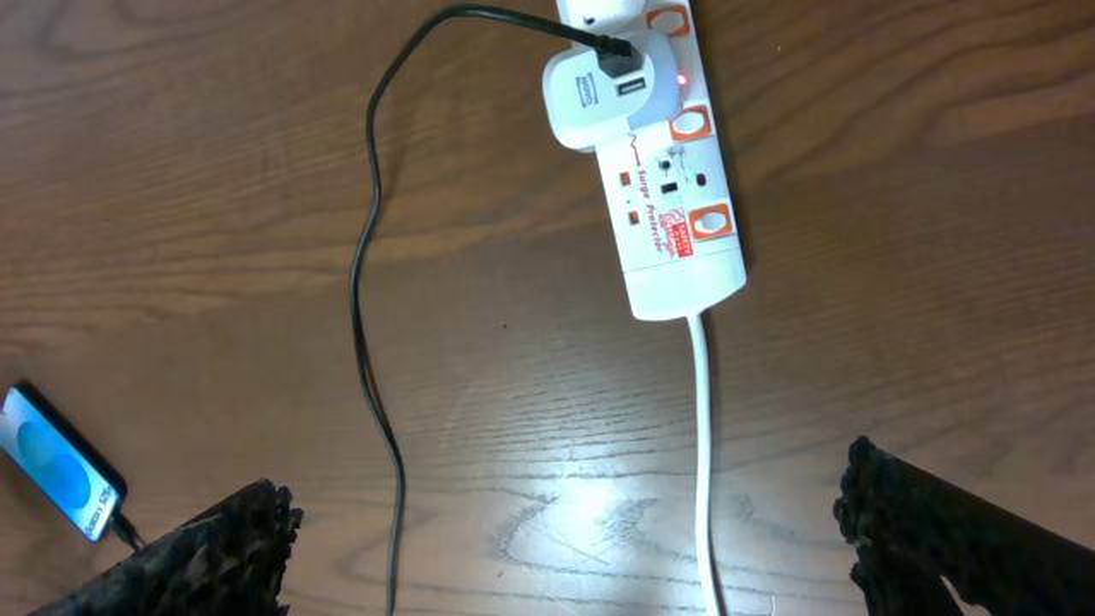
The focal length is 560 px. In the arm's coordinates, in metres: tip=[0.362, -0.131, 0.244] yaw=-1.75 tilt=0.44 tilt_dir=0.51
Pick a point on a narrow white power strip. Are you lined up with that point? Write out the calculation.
Narrow white power strip: at (633, 117)
Going straight down, the gripper lands at: (664, 324)
Offset right in the image ≈ -0.013 m
Offset up in the image ≈ 0.109 m
Image right, in the arm's axes = (cos(yaw), sin(yaw)) = (cos(-1.75), sin(-1.75)) = (-0.178, -0.984)
Image up, in the arm's axes = (-sin(yaw), cos(yaw)) = (0.984, -0.178)
Move = offset right × image right + offset up × image up = -0.013 × (-0.178, -0.984) + 0.109 × (0.984, -0.178) = (0.110, -0.007) m
Target = tip + move = (0.362, -0.131) + (0.110, -0.007) = (0.472, -0.138) m
Length of the move = √(0.110² + (-0.007)²) = 0.110 m
Lined up (within 0.02 m)? 0.110 ≥ 0.02, so no
